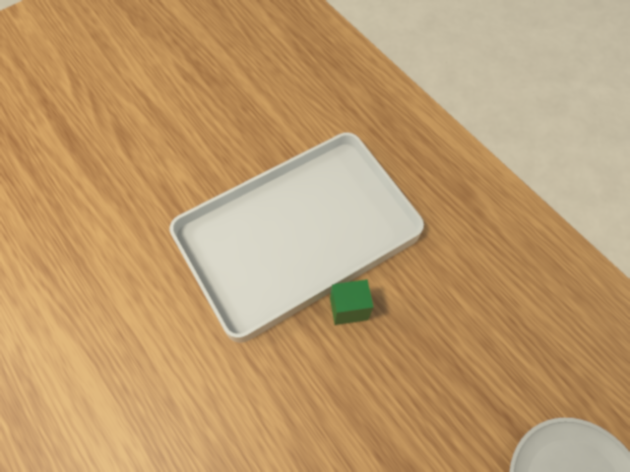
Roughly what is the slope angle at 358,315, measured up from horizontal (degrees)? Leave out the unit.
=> 90
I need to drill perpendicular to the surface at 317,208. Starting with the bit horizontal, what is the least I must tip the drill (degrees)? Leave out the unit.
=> 90
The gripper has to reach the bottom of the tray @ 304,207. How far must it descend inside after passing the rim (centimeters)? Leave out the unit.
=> 2.1
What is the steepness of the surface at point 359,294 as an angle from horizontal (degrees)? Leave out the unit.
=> 0
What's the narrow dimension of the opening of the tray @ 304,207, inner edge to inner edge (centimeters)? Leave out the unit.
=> 16.4
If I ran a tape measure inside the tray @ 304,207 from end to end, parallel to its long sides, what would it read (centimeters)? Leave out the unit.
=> 26.1
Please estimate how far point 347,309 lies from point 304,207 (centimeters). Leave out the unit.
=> 16.2
